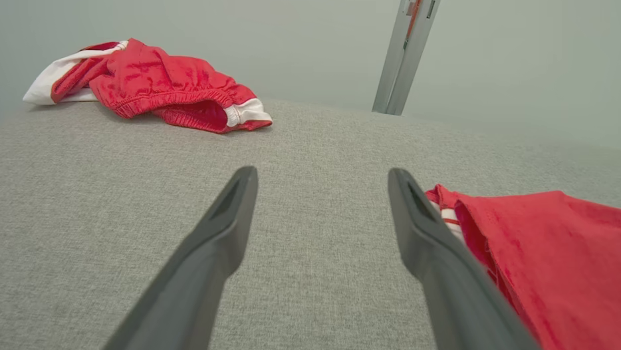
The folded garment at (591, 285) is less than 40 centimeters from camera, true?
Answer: Yes
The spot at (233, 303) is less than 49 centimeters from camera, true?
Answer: Yes
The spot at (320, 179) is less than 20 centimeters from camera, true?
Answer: No
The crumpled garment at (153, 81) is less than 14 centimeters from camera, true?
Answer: No
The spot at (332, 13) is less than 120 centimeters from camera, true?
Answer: Yes
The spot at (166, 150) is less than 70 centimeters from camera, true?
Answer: Yes
